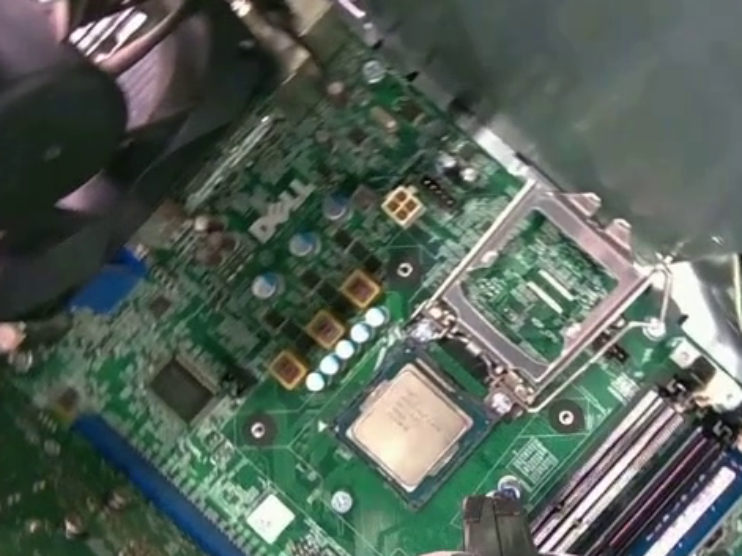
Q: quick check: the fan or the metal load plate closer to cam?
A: fan
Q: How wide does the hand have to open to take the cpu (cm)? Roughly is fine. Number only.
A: 4
